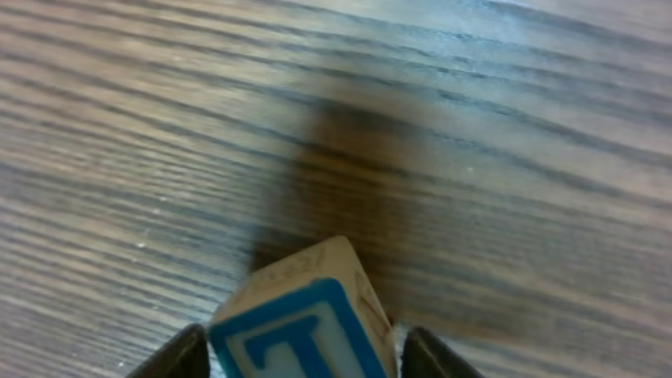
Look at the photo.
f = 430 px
Range to the surface at 330,114, in metres? Roughly is fine.
0.10
Range to the surface at 42,365, in metres? Roughly is fine.
0.12
Range to the surface at 599,121, in metres? Roughly is fine.
0.10
Range to the surface at 566,205, in metres? Roughly is fine.
0.10
Range to the surface at 668,256, in metres? Roughly is fine.
0.10
Range to the surface at 200,303, in metres? Roughly is fine.
0.11
